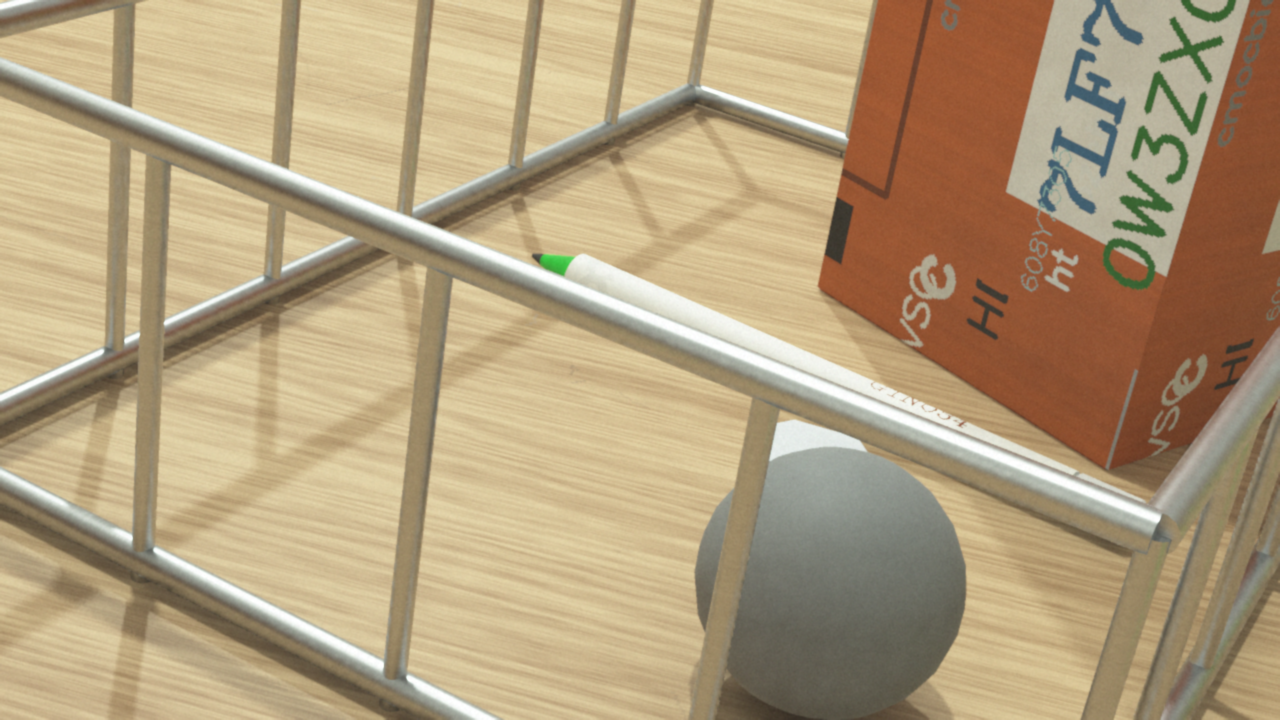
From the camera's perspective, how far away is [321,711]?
29.5 cm

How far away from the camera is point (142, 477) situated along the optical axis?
0.308 metres

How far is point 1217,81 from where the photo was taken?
1.193ft

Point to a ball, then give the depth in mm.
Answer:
(840,585), 287 mm

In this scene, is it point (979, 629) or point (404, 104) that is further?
point (404, 104)

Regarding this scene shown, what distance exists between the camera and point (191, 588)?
310 mm

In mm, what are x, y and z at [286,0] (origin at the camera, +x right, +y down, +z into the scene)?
(-69, -70, 382)

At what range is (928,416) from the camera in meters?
0.391

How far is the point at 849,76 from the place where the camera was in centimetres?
60.8

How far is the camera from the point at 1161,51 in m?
0.372

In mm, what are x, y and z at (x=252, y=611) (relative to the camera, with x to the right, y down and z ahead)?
(-61, 39, 305)

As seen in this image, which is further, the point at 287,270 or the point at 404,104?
the point at 404,104

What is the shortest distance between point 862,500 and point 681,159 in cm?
24.3

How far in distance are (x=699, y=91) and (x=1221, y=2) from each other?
21.8cm

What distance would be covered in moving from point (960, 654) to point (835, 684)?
0.050 meters

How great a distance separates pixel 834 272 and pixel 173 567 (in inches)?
7.64

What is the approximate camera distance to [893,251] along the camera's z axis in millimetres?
438
